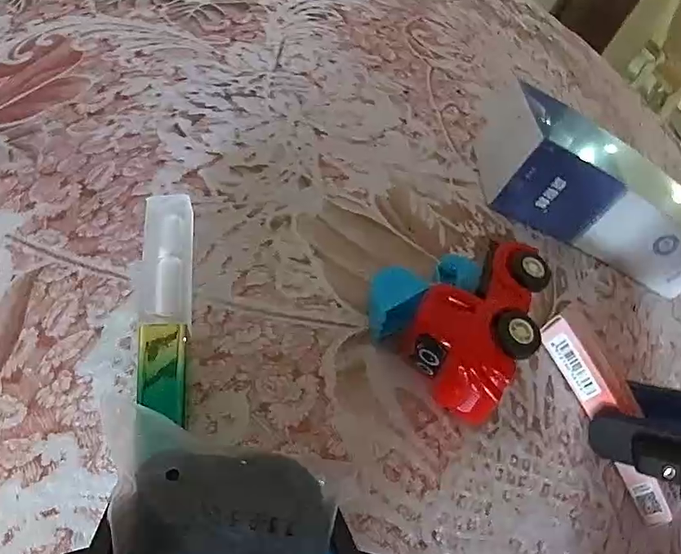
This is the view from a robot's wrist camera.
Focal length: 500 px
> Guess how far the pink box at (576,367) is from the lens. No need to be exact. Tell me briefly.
Roughly 7 inches from the viewpoint.
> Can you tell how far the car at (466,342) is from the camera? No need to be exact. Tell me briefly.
Around 5 inches.
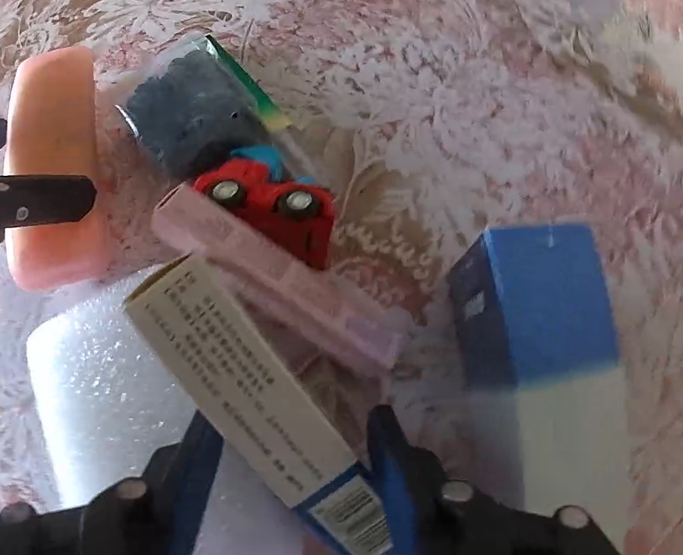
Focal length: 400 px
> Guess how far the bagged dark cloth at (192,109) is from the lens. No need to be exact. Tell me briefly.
Roughly 7 inches from the viewpoint.
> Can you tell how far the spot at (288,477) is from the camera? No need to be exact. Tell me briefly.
Around 4 inches.
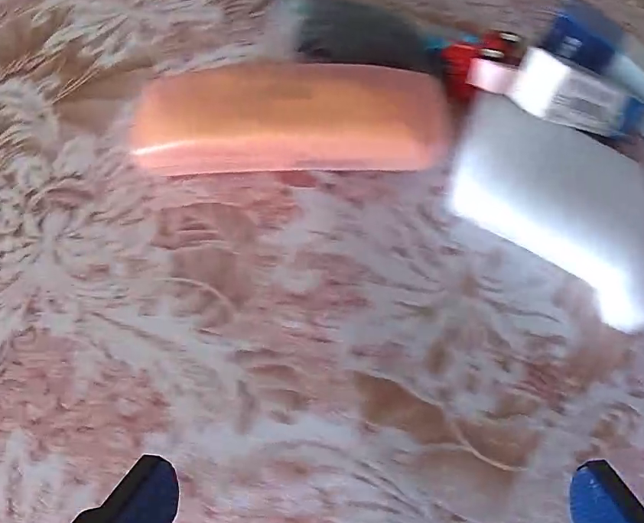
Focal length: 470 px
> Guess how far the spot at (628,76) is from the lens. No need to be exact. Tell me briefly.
Roughly 10 inches from the viewpoint.
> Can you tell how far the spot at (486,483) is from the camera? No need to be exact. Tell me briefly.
Around 7 inches.
